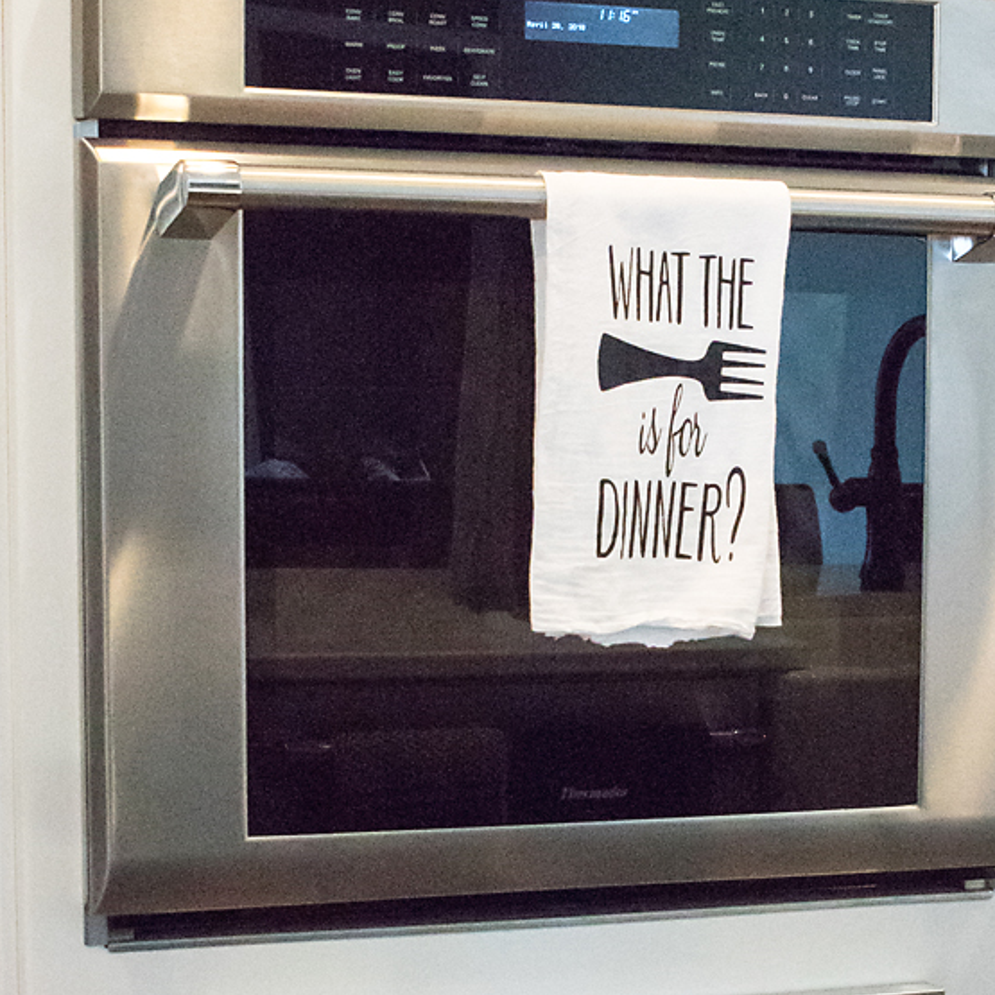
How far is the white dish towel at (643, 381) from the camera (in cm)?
201.6
